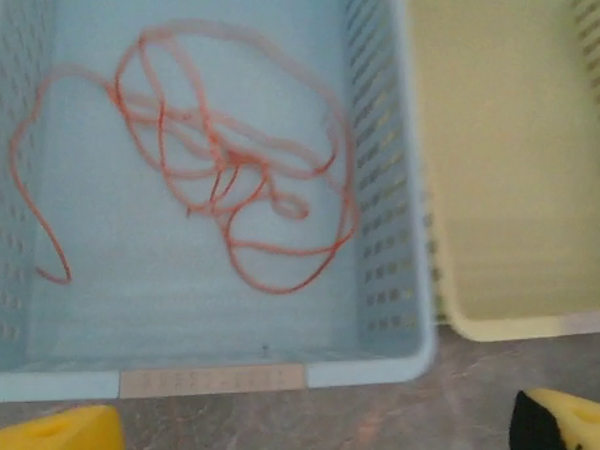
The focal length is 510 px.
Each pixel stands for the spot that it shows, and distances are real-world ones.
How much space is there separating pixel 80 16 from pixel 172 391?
0.247 metres

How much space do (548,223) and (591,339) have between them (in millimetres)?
89

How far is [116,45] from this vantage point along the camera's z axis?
32.8 centimetres

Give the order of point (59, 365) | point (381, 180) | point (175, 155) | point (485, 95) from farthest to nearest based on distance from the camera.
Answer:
point (485, 95)
point (175, 155)
point (381, 180)
point (59, 365)

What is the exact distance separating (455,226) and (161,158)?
20.3 centimetres

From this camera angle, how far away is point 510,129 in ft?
1.276

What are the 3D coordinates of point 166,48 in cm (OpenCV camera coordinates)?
(-8.7, -11.5, 33.6)

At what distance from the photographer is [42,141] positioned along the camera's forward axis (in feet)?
0.977

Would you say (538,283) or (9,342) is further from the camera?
(538,283)

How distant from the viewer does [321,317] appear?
0.319 metres

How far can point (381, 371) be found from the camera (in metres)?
0.237

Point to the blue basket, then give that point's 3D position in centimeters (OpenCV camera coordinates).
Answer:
(191, 380), at (-4.6, 6.5, 21.6)

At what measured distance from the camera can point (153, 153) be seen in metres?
0.317

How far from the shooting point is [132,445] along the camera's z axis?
11.05 inches

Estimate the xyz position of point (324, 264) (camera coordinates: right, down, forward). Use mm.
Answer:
(15, 25, 326)

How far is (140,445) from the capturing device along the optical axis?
0.921 ft

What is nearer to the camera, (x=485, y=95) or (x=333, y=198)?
(x=333, y=198)

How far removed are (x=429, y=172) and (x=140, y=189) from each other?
0.170 m

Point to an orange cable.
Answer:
(223, 174)
